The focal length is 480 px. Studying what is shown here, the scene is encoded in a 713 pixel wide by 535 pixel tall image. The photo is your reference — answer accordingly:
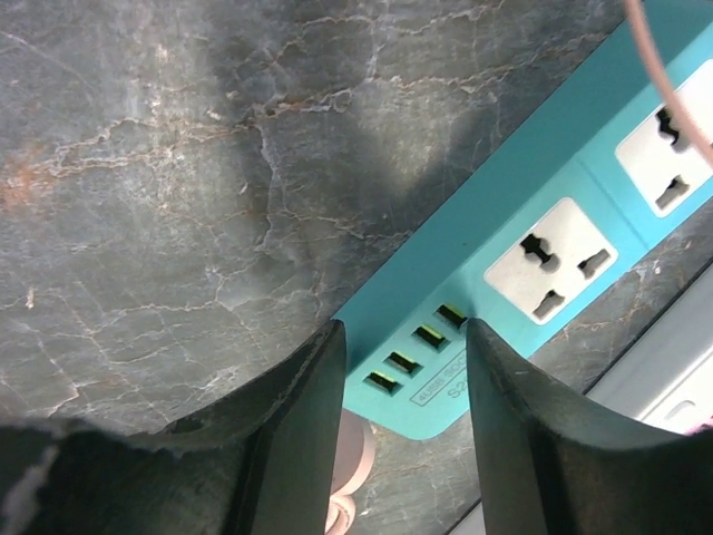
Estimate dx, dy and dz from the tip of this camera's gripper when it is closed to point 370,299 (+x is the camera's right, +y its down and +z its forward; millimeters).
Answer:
(-10, -9, 13)

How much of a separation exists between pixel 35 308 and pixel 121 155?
57 millimetres

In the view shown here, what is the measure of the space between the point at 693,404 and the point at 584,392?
4.7 centimetres

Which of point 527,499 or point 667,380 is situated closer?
point 527,499

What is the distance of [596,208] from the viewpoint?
13.2cm

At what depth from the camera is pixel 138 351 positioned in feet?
0.555

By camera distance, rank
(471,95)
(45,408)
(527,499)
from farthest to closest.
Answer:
1. (45,408)
2. (471,95)
3. (527,499)

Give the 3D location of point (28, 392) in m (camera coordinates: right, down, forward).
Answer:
(-0.107, 0.041, 0.170)

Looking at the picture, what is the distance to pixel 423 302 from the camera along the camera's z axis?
5.55 inches

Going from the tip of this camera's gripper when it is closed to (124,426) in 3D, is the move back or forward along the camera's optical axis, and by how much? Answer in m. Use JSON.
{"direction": "forward", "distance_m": 0.036}

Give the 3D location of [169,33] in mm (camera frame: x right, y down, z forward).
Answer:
(-45, -57, 122)

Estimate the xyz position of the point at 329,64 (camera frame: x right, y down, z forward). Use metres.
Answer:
(-0.007, -0.054, 0.130)

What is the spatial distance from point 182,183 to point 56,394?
8.9 cm

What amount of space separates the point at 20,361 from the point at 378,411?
0.114m

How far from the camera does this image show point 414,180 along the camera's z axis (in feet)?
0.498

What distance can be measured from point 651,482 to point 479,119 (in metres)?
0.122

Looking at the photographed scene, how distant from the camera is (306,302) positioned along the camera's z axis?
0.556 feet

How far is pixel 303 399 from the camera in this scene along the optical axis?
9.3 centimetres

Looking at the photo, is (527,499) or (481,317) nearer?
(527,499)

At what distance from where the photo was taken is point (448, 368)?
0.156m

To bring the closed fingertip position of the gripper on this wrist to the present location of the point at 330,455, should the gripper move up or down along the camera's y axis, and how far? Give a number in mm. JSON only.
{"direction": "down", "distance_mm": 28}

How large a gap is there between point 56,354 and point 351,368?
3.74 inches

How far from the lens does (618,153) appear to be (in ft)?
0.404

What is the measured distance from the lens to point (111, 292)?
0.511 feet

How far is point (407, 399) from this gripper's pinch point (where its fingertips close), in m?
0.028

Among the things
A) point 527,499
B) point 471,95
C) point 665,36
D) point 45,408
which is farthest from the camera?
point 45,408

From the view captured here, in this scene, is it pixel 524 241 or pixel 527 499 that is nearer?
pixel 527 499
